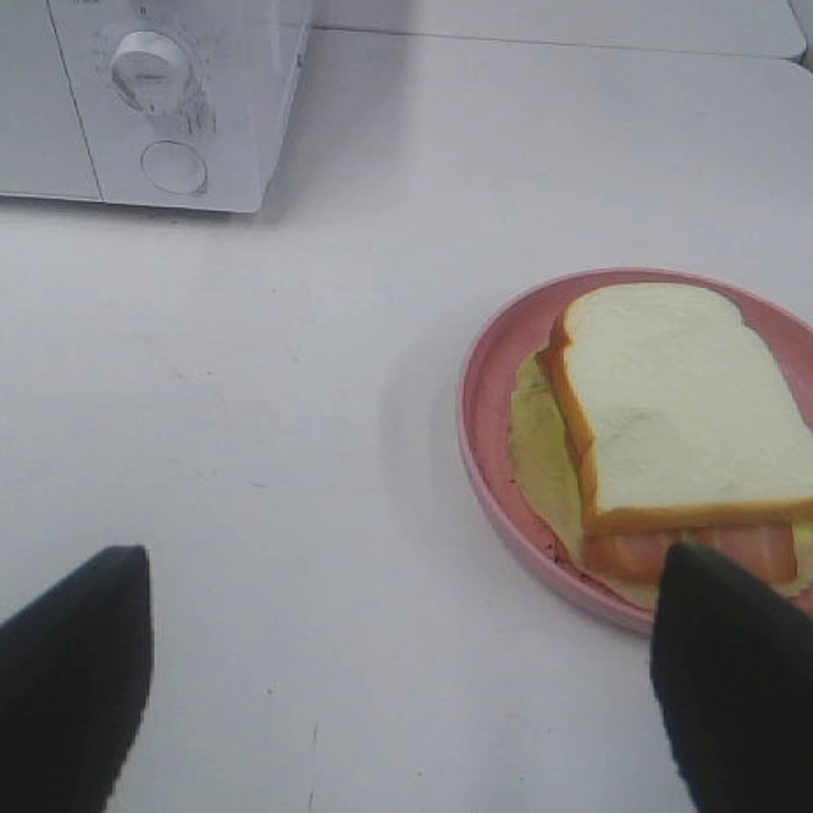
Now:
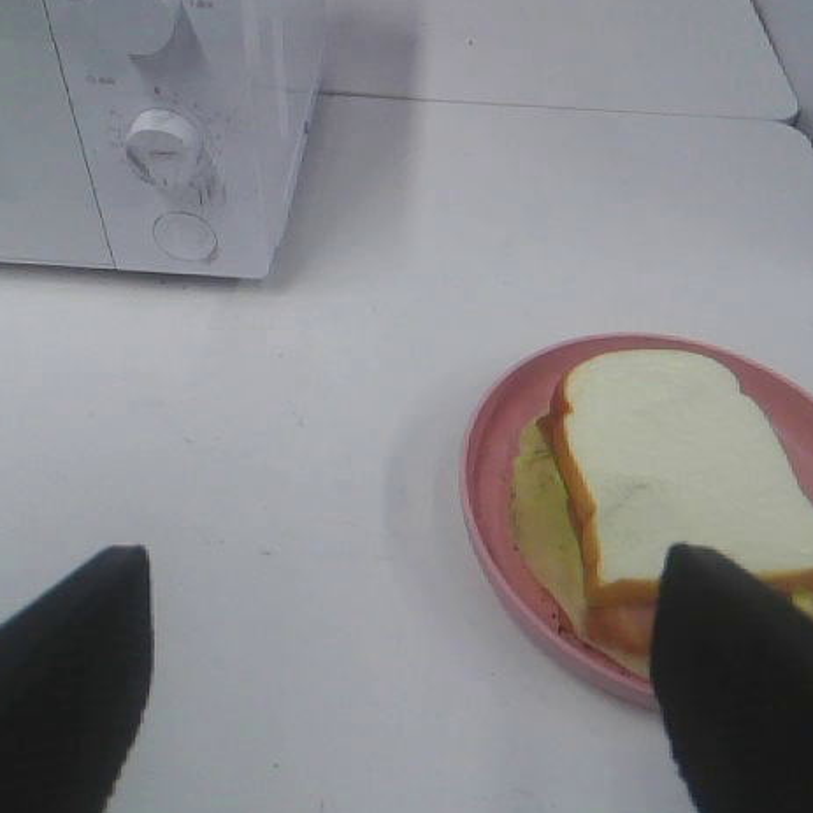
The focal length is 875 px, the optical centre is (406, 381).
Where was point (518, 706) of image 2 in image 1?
[514, 636]
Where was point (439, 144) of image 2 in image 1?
[437, 80]
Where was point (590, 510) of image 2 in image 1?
[589, 441]
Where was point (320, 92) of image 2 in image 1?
[314, 25]
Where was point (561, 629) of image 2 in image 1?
[557, 559]
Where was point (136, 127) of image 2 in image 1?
[121, 49]
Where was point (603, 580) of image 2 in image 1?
[600, 509]
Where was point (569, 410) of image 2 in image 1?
[569, 342]
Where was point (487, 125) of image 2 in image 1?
[486, 60]
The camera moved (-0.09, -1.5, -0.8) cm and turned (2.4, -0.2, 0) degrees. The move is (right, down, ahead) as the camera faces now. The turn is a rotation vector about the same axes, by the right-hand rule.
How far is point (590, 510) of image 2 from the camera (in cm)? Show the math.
Match in image 1: (589, 441)
Lens distortion: small
With the camera's turn undone = (589, 441) rotated by (-2.4, 0.2, 0) degrees = (593, 478)
Parallax in y = 478 - 510 = -32 px
Pixels from centre = 478 - 381 = 97 px
Depth = (focal length * move down - pixels from centre * move ahead) / parallax = (875 * (-1.5) - 97 * (-0.8)) / (-32) = (-1312.5 - (-77.6)) / (-32) = -1234.9 / (-32) = 38.6 cm
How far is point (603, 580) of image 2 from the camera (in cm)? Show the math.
Match in image 1: (600, 509)
Lens distortion: small
With the camera's turn undone = (600, 509) rotated by (-2.4, 0.2, 0) degrees = (605, 547)
Parallax in y = 547 - 580 = -33 px
Pixels from centre = 547 - 381 = 166 px
Depth = (focal length * move down - pixels from centre * move ahead) / parallax = (875 * (-1.5) - 166 * (-0.8)) / (-33) = (-1312.5 - (-132.8)) / (-33) = -1179.7 / (-33) = 35.7 cm
